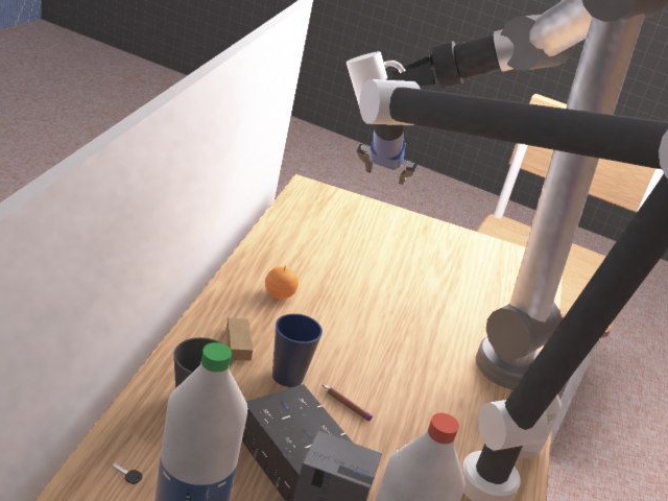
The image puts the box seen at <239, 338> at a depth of 1.4 m.
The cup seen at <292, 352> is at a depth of 1.3 m.
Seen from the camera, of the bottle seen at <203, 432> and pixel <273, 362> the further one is pixel <273, 362>.
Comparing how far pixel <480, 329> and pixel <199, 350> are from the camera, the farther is pixel <480, 329>.
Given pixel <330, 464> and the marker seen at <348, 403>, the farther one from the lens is the marker seen at <348, 403>.
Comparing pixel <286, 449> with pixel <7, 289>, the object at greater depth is pixel <286, 449>.
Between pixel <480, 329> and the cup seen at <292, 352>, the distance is 0.5 m.
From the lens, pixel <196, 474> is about 0.9 m away.
